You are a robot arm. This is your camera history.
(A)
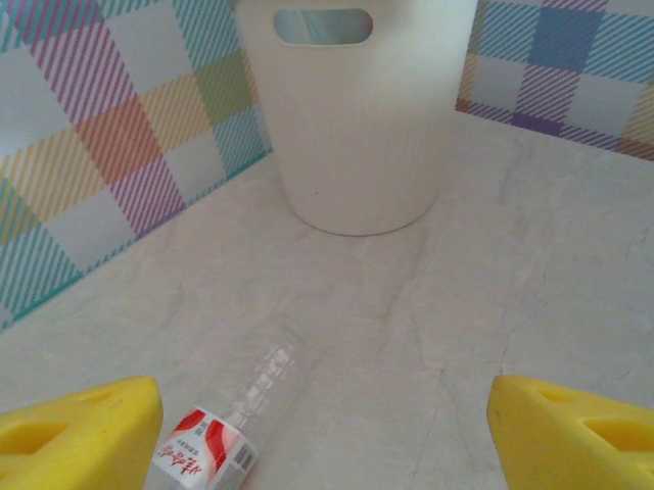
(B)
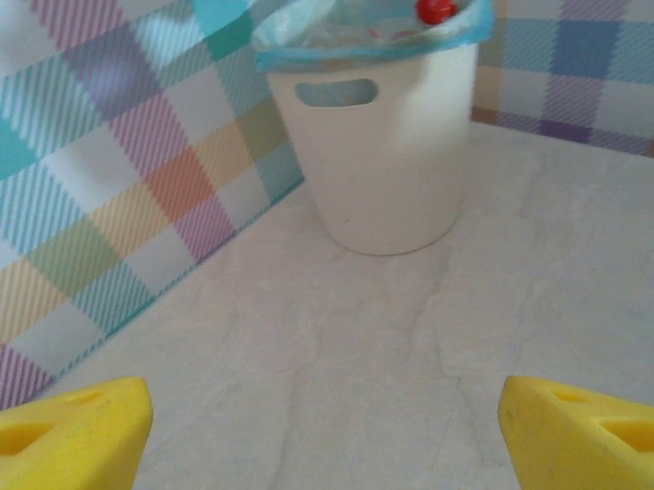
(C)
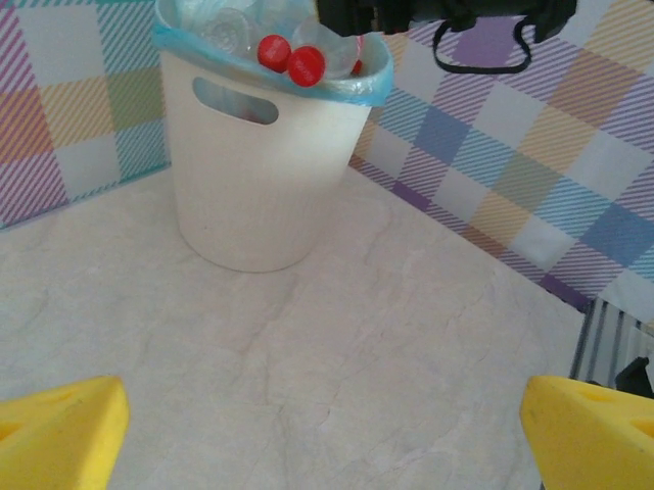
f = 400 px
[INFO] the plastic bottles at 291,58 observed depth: 33.1 cm
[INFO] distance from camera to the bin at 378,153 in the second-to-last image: 44.5 cm
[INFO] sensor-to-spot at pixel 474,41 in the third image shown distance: 66.1 cm
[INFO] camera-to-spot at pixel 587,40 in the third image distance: 57.5 cm
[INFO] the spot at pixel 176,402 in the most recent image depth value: 42.5 cm
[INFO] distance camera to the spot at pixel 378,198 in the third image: 78.0 cm
